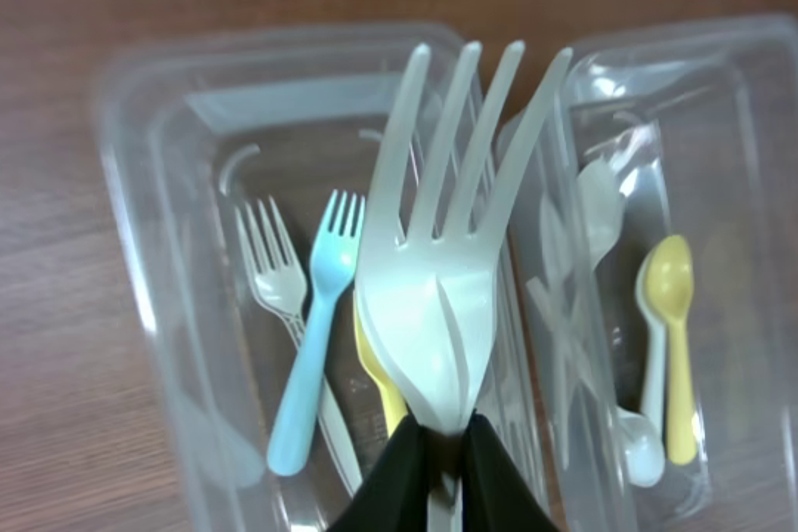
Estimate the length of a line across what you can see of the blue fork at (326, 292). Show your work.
Physical size ≈ 16.2 cm
Edges: (286, 475), (348, 193)
Size in pixels = √((348 − 286)² + (475 − 193)²) = 289 px
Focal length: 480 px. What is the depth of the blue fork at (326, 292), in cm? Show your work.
Depth = focal length × physical size ÷ size in pixels = 480 × 16.2 ÷ 289 = 26.9 cm
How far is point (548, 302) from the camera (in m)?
0.303
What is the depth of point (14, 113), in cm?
23.2
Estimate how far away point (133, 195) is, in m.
0.246
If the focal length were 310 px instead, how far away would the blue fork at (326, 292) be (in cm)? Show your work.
Depth = focal length × physical size ÷ size in pixels = 310 × 16.2 ÷ 289 = 17.4 cm
